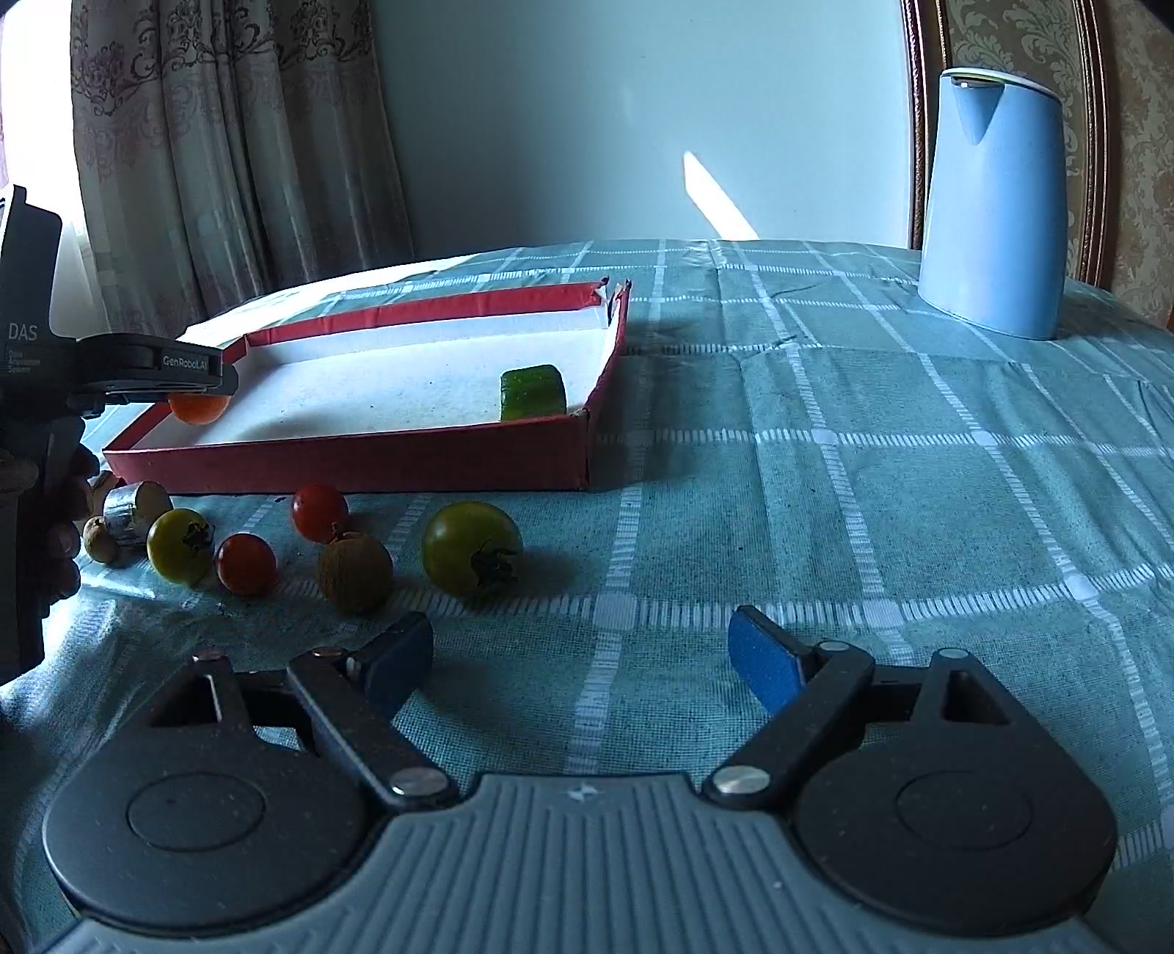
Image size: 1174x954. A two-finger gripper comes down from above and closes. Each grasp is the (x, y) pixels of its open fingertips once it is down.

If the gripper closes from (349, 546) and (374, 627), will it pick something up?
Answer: Yes

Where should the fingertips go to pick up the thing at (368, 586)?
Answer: [[313, 615], [405, 554]]

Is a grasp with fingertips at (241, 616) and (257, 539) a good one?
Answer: Yes

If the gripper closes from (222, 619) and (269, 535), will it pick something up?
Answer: Yes

